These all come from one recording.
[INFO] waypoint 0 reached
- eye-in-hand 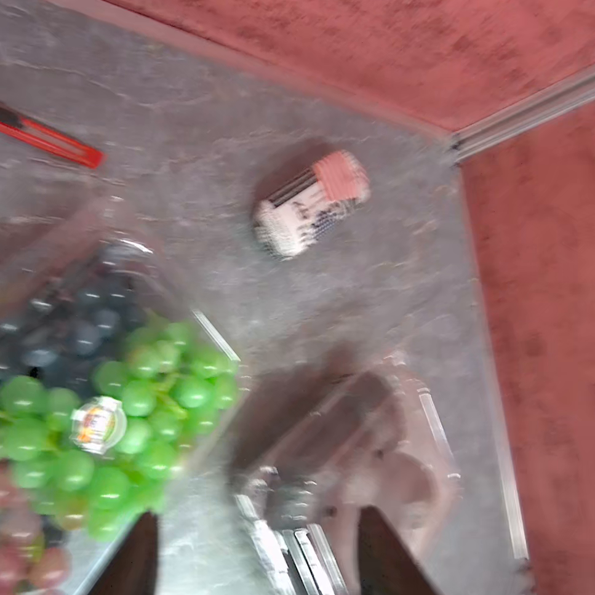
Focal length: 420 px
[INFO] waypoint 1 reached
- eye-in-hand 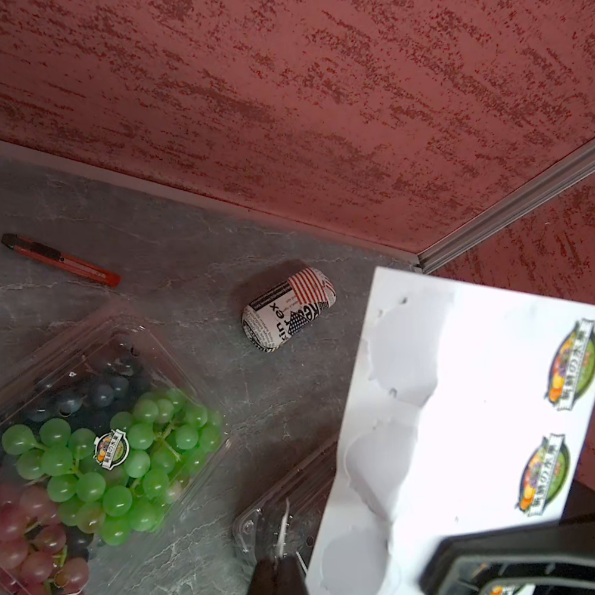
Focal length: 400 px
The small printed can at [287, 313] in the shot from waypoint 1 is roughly 57 mm across.
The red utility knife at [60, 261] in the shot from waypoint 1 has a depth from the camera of 377 mm.
